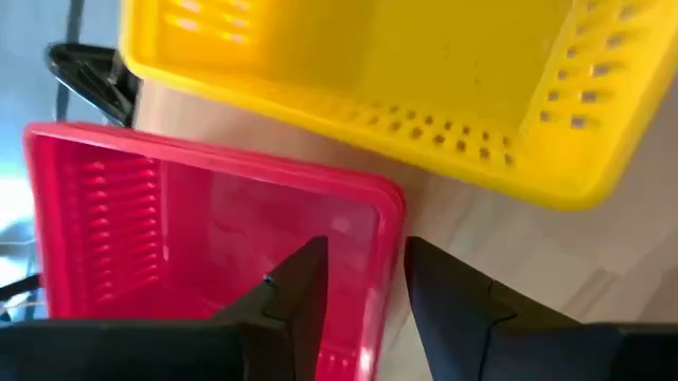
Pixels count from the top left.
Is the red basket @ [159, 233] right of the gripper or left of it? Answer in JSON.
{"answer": "left"}

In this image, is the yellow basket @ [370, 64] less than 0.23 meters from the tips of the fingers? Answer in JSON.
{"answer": true}

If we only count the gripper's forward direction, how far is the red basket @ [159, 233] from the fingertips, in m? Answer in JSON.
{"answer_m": 0.10}

